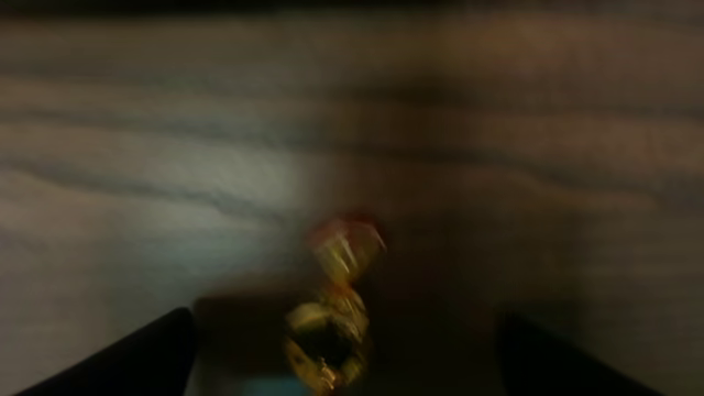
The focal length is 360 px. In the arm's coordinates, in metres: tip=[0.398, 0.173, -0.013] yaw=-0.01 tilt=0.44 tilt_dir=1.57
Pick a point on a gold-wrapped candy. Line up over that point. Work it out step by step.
Gold-wrapped candy: pixel (329, 319)
Spot straight below the gripper: (351, 312)
Error right in the picture: about -0.005 m
Error up in the picture: about 0.003 m
Picture right, in the arm's axes = (cos(yaw), sin(yaw)) = (cos(-0.01), sin(-0.01)) = (1.000, -0.010)
Picture up, in the arm's axes = (-sin(yaw), cos(yaw)) = (0.010, 1.000)
Move = error right * picture right + error up * picture up = -0.005 * (1.000, -0.010) + 0.003 * (0.010, 1.000) = (-0.005, 0.003) m
New position = tip + move = (0.398, 0.173) + (-0.005, 0.003) = (0.393, 0.176) m
Distance to move = sqrt((-0.005)^2 + 0.003^2) = 0.006 m
Already lined up (within 0.02 m)? 0.006 < 0.02, so yes
